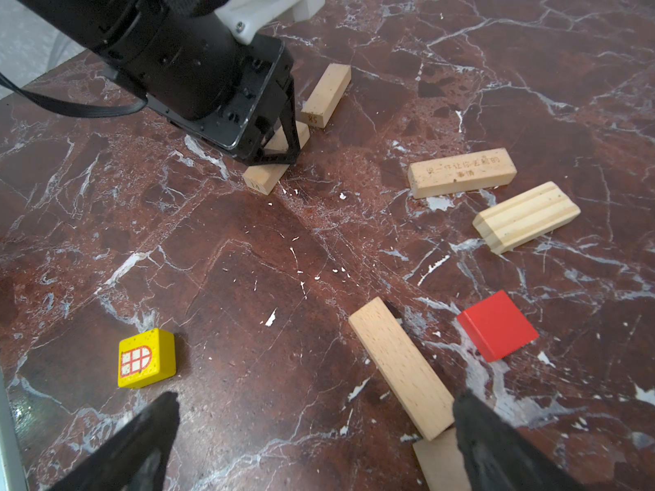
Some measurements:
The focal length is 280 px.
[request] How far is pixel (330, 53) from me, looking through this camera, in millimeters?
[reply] 338
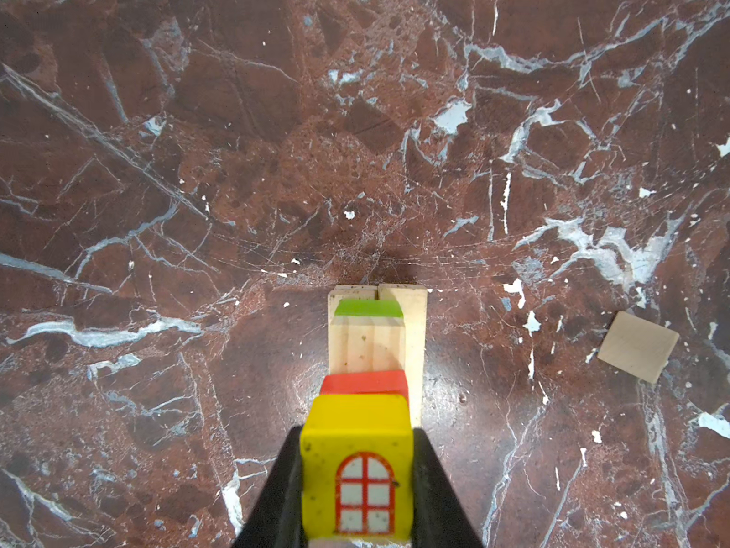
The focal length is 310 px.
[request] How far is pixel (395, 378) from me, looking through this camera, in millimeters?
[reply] 106
